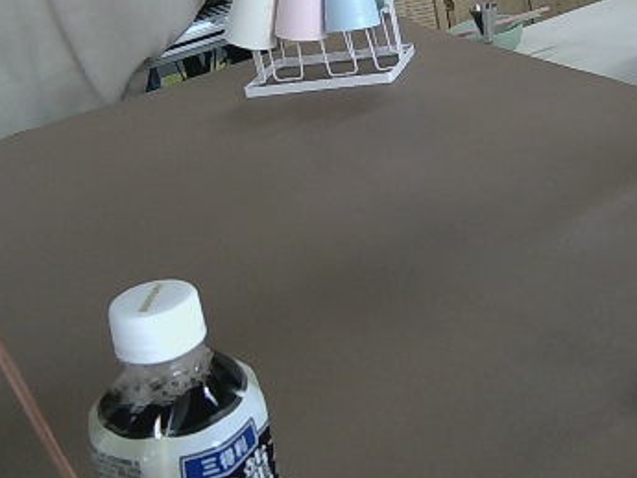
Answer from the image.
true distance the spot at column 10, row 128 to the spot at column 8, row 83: 97 mm
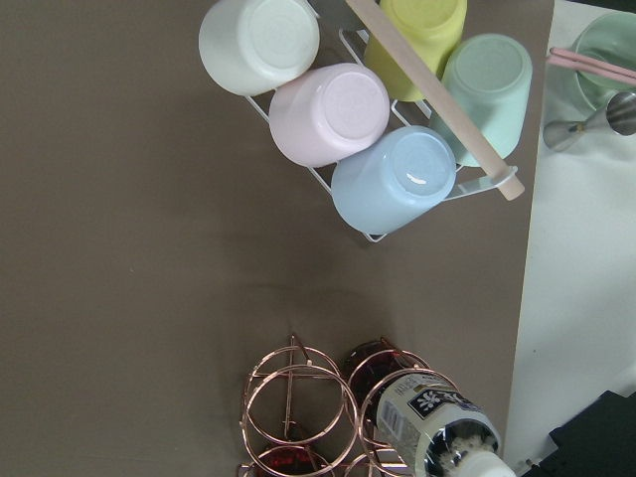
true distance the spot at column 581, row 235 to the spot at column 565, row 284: 66 mm
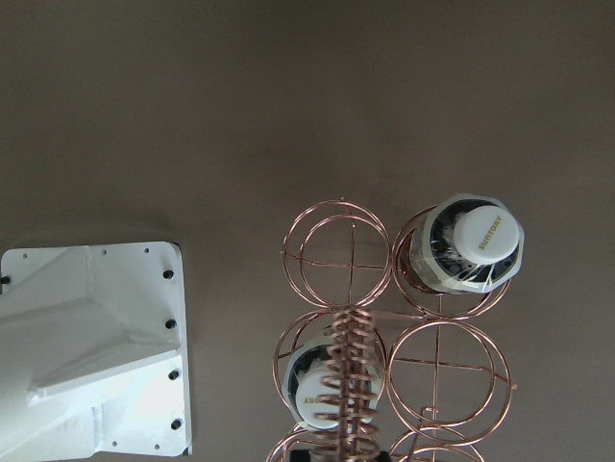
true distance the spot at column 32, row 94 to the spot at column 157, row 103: 159 mm
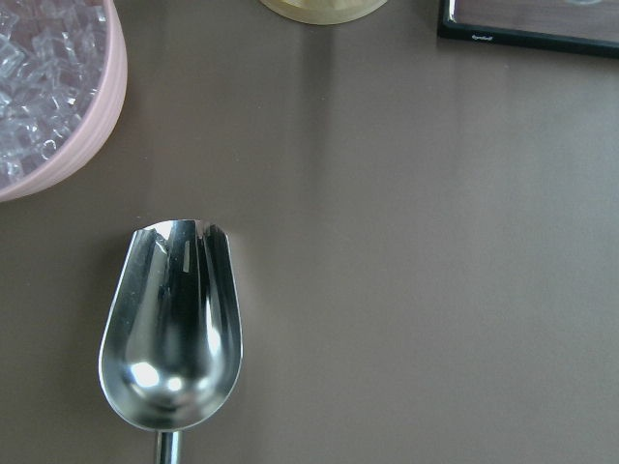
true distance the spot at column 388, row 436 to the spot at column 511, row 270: 157 mm
